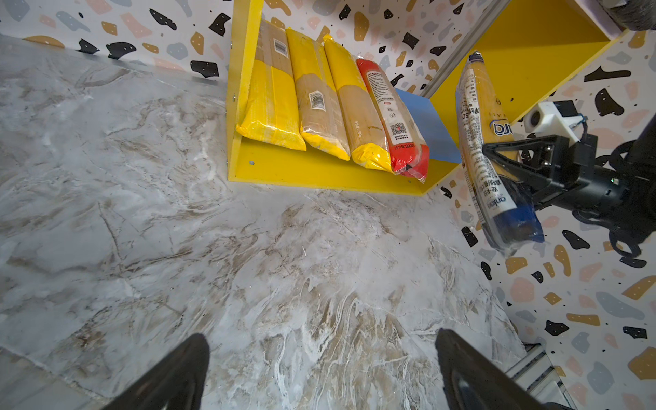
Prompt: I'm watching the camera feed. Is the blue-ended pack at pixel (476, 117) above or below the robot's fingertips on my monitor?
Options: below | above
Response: above

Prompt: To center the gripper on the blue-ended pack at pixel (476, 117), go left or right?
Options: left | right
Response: right

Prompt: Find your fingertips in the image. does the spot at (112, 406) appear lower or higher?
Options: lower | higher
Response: lower

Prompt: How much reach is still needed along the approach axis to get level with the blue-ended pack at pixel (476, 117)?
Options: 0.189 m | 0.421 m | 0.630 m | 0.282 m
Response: 0.282 m

